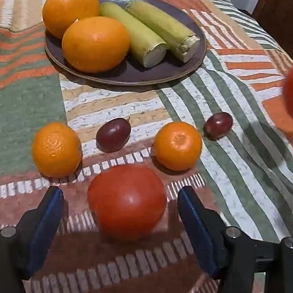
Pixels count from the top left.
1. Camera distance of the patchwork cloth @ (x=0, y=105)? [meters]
The patchwork cloth @ (x=0, y=105) sits about 0.178 meters away.
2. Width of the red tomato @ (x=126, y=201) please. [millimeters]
I'd estimate 44 millimeters.
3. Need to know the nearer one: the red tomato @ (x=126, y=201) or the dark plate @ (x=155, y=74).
That would be the red tomato.
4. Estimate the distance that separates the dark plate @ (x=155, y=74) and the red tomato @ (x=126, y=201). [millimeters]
Roughly 139 millimeters.
